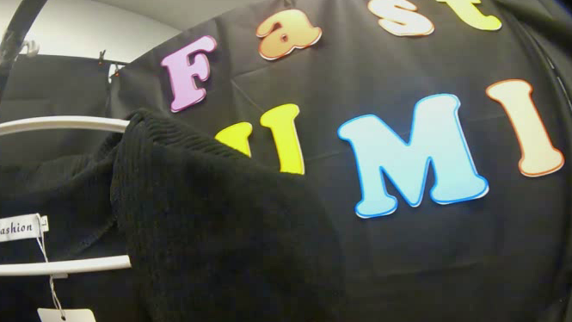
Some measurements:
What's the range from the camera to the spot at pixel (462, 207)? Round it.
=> 60 cm
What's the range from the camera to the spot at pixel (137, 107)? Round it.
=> 106 cm
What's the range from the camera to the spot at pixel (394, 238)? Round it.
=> 66 cm
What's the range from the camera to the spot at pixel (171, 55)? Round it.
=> 106 cm
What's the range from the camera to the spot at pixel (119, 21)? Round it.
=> 217 cm
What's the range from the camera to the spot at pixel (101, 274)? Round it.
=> 10 cm
